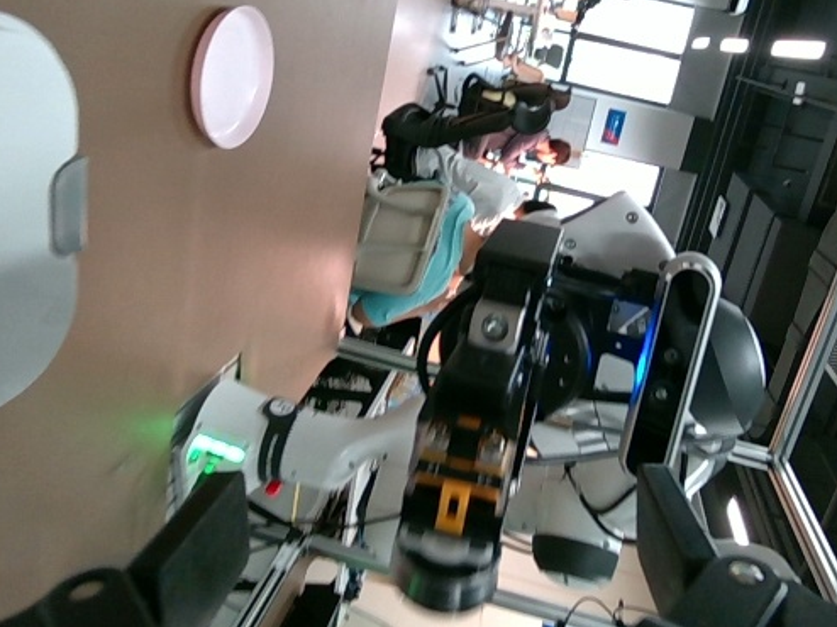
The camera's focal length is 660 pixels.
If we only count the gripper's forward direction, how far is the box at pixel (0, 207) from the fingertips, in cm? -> about 20.2 centimetres
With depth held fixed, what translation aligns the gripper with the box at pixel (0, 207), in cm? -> left: 26.1 centimetres, up: 5.8 centimetres
